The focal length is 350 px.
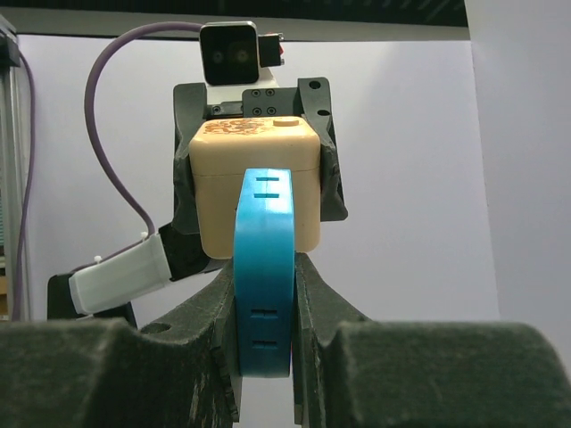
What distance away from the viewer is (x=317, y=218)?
0.157 m

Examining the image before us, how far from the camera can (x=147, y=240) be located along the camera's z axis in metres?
0.362

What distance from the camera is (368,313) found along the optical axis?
31.38 inches

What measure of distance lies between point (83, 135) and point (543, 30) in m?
0.930

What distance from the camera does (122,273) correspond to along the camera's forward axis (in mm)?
387

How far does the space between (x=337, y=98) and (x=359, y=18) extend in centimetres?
227.9

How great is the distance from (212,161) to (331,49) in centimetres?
75.6

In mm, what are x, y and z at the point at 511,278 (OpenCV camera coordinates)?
(522, 145, 809)

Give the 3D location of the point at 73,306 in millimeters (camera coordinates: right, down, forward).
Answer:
(-263, 110, 423)

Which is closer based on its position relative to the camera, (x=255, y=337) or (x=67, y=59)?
(x=255, y=337)

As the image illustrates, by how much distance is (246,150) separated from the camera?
0.144 metres

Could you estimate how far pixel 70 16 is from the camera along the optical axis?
2.191 m

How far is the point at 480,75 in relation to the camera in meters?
0.834

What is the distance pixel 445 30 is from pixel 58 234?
3060 mm

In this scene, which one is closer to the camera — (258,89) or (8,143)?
(258,89)

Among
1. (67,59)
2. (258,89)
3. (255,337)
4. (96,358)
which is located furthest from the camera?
(67,59)

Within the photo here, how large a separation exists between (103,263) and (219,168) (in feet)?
1.069

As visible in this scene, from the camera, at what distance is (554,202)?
0.685 meters

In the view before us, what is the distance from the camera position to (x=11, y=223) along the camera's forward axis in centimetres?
64.8

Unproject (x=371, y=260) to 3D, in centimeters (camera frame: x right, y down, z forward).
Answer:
(19.0, 10.1, 80.1)

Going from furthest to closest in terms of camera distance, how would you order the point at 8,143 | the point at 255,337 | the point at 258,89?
the point at 8,143
the point at 258,89
the point at 255,337

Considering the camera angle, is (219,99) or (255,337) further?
(219,99)

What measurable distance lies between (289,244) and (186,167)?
6.9 centimetres
